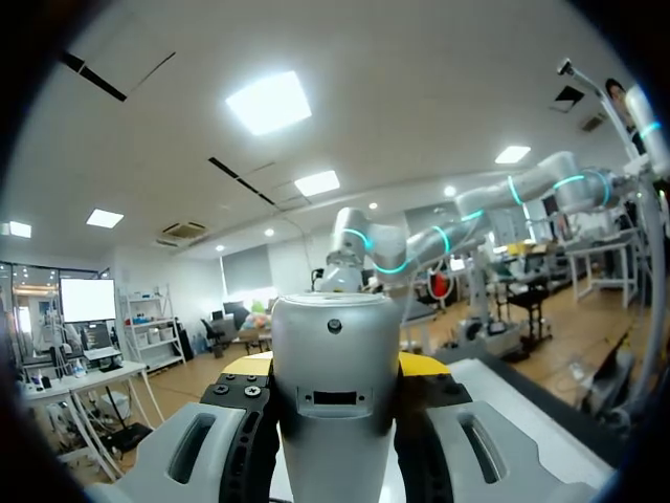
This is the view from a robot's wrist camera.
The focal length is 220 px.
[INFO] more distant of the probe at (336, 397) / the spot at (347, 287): The spot at (347, 287)
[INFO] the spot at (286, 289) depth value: 16.8ft
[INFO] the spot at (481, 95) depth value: 5.1ft
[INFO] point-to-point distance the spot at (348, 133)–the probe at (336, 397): 8.4ft
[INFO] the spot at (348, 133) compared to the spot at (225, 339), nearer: The spot at (348, 133)
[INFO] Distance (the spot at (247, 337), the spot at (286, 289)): 10.5ft
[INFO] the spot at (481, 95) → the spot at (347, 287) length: 8.6ft
